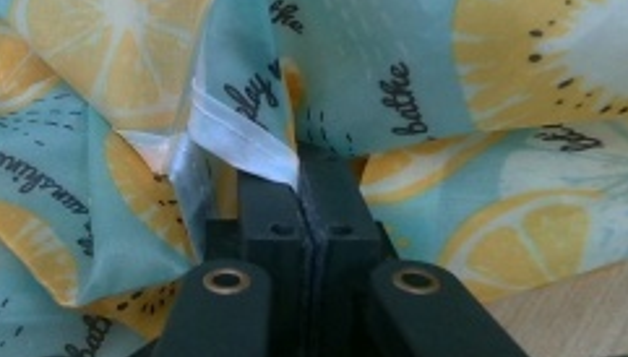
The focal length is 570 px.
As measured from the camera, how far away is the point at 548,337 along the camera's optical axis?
113mm

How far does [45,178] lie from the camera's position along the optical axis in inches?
4.04

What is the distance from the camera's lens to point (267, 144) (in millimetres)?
94

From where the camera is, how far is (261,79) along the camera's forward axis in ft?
0.308

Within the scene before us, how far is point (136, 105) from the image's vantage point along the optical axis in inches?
4.08

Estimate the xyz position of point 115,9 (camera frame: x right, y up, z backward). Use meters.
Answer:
(-0.038, 0.032, -0.102)

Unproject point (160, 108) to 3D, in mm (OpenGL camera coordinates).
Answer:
(-29, 13, -103)

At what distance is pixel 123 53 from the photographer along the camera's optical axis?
0.337 ft

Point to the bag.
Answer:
[194, 95]

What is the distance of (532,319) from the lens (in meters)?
0.103

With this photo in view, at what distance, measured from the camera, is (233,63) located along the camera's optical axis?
0.093m
